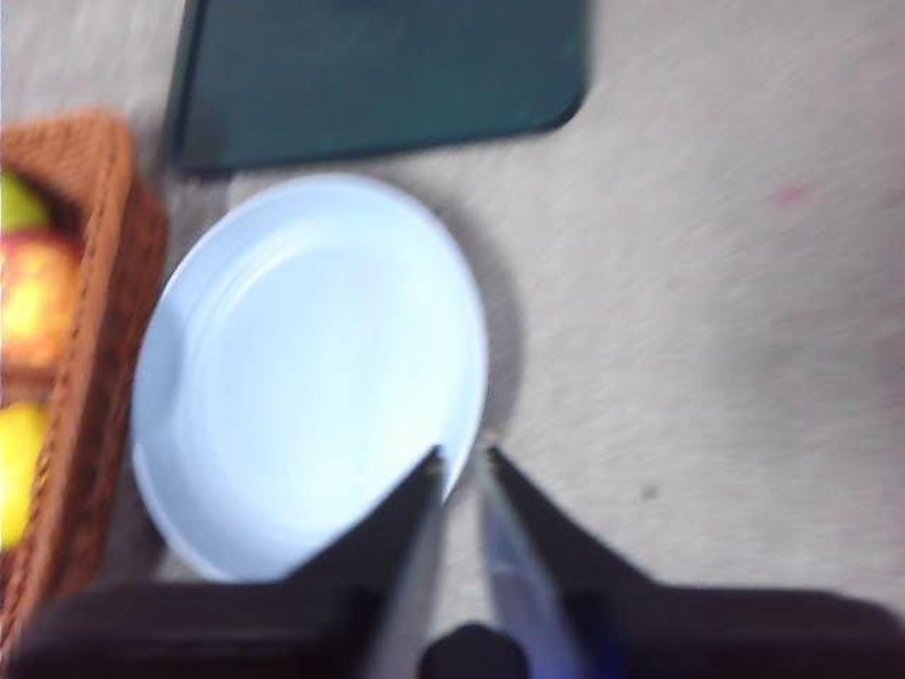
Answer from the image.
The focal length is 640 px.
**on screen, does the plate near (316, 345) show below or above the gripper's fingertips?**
above

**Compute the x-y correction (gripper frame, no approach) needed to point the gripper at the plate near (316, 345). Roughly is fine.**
left: 8 centimetres, down: 5 centimetres

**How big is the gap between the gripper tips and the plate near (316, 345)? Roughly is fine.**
22 centimetres

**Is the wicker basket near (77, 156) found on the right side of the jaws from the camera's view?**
no

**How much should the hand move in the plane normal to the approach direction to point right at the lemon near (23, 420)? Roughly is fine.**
left: 22 centimetres, down: 8 centimetres

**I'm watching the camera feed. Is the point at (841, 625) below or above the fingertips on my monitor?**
below

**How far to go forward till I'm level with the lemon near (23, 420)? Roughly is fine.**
18 centimetres

